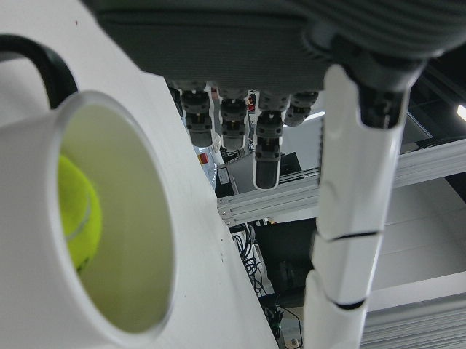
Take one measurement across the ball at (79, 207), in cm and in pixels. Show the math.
True span: about 4.6 cm
Endpoints: (75, 165), (86, 262)
Apparent span = sqrt((86 - 75)^2 + (262 - 165)^2) = 98 px
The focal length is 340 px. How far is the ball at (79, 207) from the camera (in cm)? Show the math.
Depth = focal length * true span / apparent span = 340 * 4.6 / 98 = 16.0 cm
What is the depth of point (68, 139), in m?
0.156
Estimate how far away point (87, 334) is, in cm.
10.1
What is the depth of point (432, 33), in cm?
6.0
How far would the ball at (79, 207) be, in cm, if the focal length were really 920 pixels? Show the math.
Depth = focal length * true span / apparent span = 920 * 4.6 / 98 = 43.2 cm
